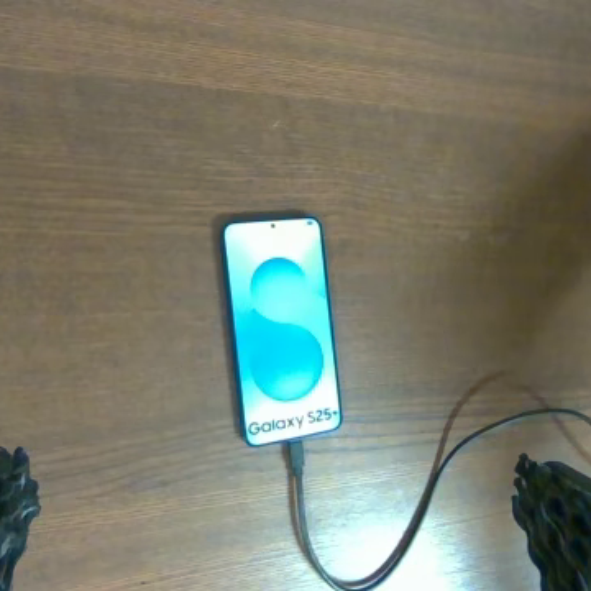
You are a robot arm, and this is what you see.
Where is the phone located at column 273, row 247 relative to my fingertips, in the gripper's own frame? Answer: 0.010 meters left, 0.064 meters down, 0.286 meters forward
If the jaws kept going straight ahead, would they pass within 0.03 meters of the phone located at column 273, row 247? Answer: no
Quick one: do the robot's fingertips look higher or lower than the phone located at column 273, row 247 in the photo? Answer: lower
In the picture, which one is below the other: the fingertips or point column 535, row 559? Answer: point column 535, row 559
